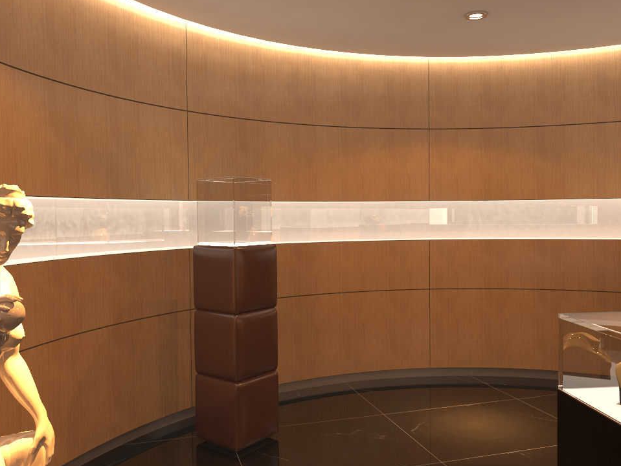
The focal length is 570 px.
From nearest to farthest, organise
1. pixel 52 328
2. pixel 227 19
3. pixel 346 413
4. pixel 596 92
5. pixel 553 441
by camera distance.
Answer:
1. pixel 52 328
2. pixel 553 441
3. pixel 227 19
4. pixel 346 413
5. pixel 596 92

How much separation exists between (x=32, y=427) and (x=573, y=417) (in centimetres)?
304

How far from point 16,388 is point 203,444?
2448 mm

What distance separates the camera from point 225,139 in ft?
16.7

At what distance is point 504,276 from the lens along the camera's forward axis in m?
5.95

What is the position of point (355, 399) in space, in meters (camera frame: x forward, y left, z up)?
(5.34, -0.41, -1.55)

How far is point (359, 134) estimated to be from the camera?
580 cm

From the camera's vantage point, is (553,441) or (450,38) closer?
(553,441)

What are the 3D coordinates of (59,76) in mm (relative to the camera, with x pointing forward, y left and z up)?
(3718, 1627, 1017)

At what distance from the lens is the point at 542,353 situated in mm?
5890

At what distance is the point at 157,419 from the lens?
4584 millimetres

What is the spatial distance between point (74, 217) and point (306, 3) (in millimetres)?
2294

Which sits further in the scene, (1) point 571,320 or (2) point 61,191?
(2) point 61,191

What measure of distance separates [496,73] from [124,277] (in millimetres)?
4175

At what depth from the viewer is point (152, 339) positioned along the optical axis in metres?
4.53

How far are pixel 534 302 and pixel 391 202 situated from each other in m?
1.79

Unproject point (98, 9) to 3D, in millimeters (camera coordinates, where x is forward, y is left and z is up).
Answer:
(4043, 1496, 1576)

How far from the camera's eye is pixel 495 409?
5033 mm

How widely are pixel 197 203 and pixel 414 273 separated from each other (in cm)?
260

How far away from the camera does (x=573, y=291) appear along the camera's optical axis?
227 inches

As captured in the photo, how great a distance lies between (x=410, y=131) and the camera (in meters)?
5.91

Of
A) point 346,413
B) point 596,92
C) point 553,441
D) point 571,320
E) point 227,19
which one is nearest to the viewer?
point 571,320
